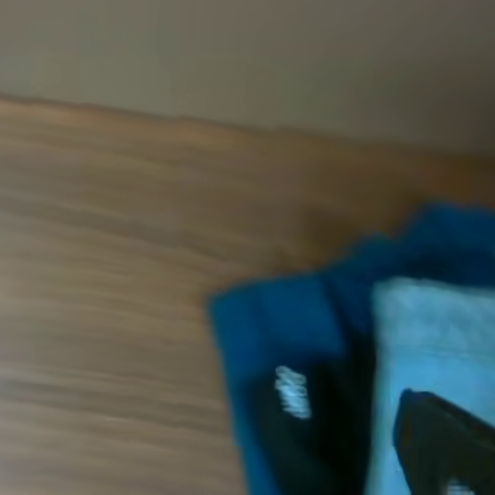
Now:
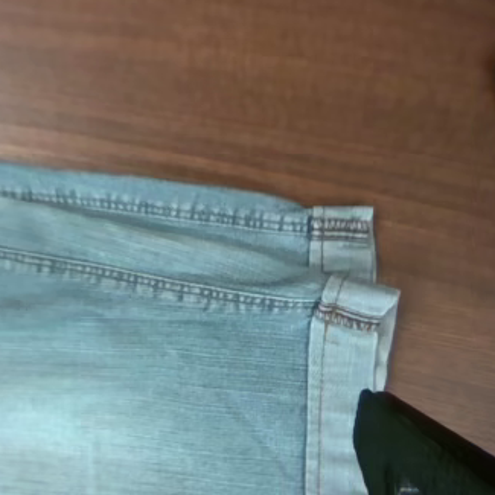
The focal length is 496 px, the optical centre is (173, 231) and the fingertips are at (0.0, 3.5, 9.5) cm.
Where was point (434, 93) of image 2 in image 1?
[164, 328]
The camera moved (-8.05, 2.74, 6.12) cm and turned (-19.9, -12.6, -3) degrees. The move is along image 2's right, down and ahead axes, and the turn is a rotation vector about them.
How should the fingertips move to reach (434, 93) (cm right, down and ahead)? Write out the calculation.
In image 1: (164, 328)
Lens distortion: small
With the camera's turn undone = (164, 328) rotated by (19.9, 12.6, 3) degrees = (275, 156)
Disparity in x = 275 - 434 = -159 px
Pixels from centre = 275 - 173 = 102 px
Depth = (focal length * move right - pixels from centre * move ahead) / disparity = (496 * (-8.05) - 102 * 6.12) / (-159) = (-3992.8 - 624.24) / (-159) = -4617.04 / (-159) = 29.0 cm
Right of the camera = (x - centre x) * depth / focal length = (434 - 173) * 29.0 / 496 = 15.3 cm
Down from the camera = (y - centre y) * depth / focal length = (93 - 231) * 29.0 / 496 = -8.1 cm
Offset = (right, down, depth) - fingertips = (15.3, -8.1, 29.0) - (0.0, 3.5, 9.5) = (15.3, -11.6, 19.5) cm
Between the fingers? no
